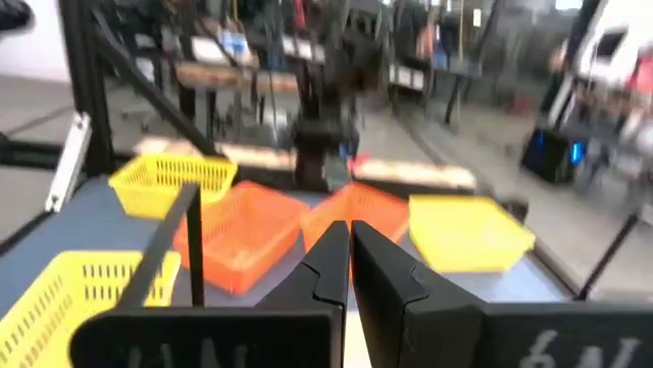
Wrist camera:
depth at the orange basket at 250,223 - 49.9 cm.
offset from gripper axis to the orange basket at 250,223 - 12.3 cm to the left; 17.5 cm down.
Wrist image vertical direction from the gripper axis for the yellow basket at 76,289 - Down.
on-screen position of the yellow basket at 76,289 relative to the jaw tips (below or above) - Below.
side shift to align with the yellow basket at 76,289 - 25.7 cm to the left.
